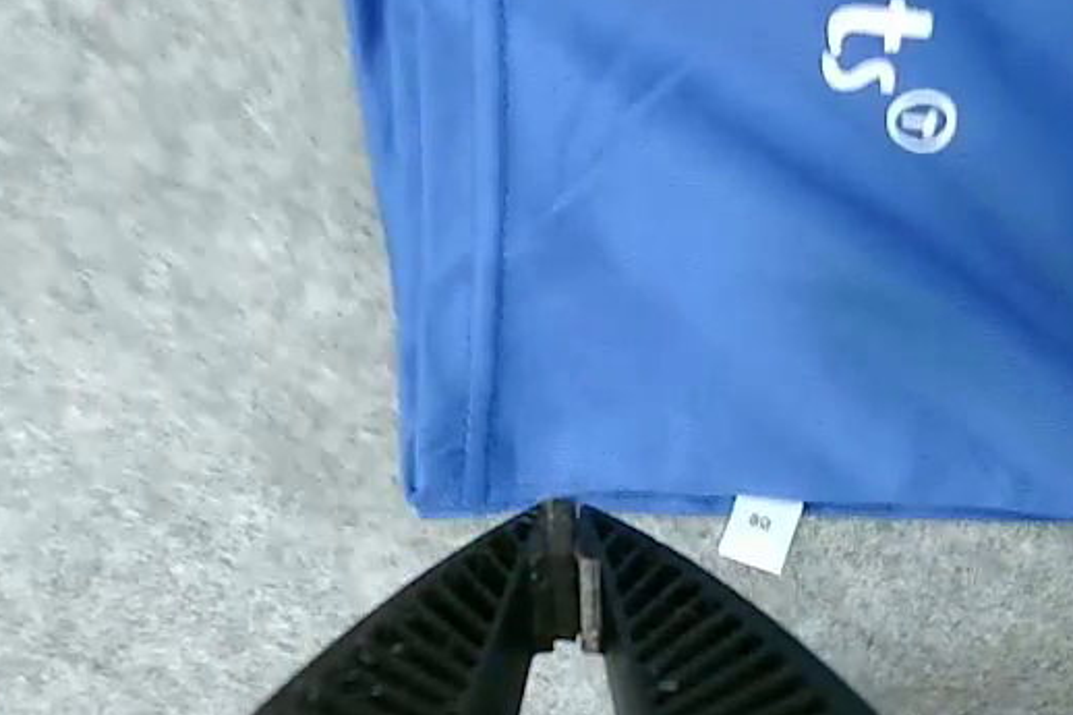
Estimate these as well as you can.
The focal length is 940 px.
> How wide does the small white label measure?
1.5 centimeters
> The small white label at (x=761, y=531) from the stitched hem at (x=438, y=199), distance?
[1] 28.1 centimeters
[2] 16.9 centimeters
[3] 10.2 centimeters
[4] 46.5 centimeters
[3]
